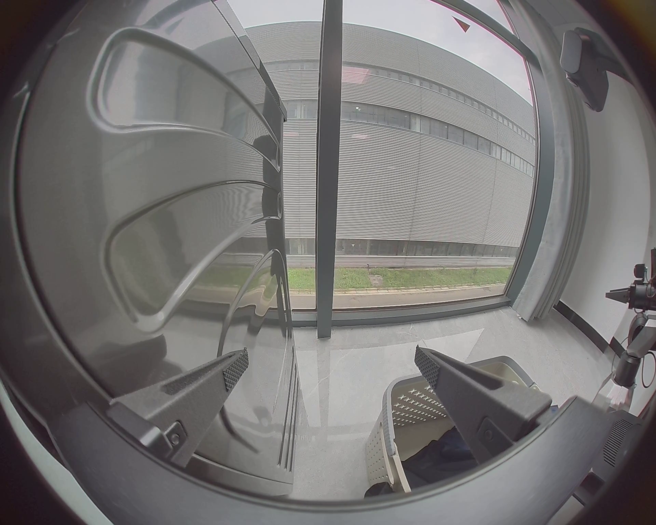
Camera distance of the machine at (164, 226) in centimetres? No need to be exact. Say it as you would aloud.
Seven centimetres.

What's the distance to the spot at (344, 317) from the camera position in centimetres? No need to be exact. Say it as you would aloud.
Ninety-one centimetres.

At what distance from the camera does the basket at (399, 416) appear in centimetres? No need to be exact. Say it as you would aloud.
Thirty-seven centimetres.

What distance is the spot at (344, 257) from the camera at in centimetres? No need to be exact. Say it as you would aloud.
Eighty-four centimetres.

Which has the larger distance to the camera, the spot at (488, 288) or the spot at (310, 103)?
The spot at (488, 288).

